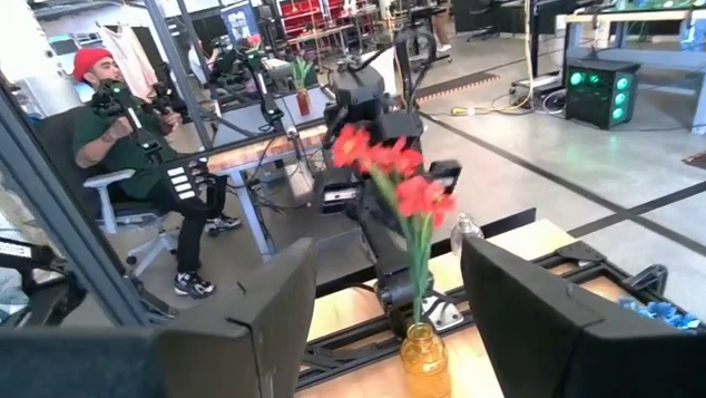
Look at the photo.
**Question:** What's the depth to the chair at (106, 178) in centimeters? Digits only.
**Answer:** 198

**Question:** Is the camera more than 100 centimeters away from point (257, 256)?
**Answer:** Yes

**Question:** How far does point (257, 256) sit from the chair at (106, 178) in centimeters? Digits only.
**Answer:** 99

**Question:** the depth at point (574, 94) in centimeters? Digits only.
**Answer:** 328

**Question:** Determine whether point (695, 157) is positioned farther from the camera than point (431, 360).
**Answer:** Yes

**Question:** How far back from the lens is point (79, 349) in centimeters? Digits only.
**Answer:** 3

